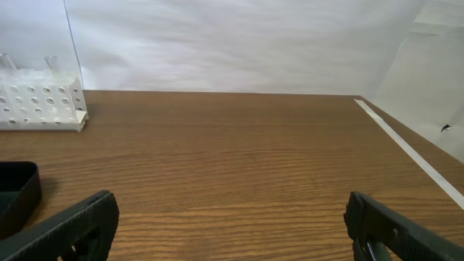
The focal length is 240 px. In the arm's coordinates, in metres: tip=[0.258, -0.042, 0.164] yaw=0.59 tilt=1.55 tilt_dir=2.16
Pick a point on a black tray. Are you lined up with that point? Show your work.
Black tray: pixel (17, 171)
Where the gripper would land if it went straight down: below the image
Offset right in the image ≈ -0.252 m
Offset up in the image ≈ 0.149 m
Image right, in the arm's axes = (cos(yaw), sin(yaw)) = (cos(0.59), sin(0.59)) = (0.831, 0.556)
Image up, in the arm's axes = (-sin(yaw), cos(yaw)) = (-0.556, 0.831)
Move = offset right · image right + offset up · image up = -0.252 · (0.831, 0.556) + 0.149 · (-0.556, 0.831) = (-0.292, -0.016) m
Target = tip + move = (0.258, -0.042) + (-0.292, -0.016) = (-0.034, -0.058) m
Distance to move = √((-0.292)² + (-0.016)²) = 0.292 m
Lined up (within 0.02 m)? 0.292 ≥ 0.02, so no
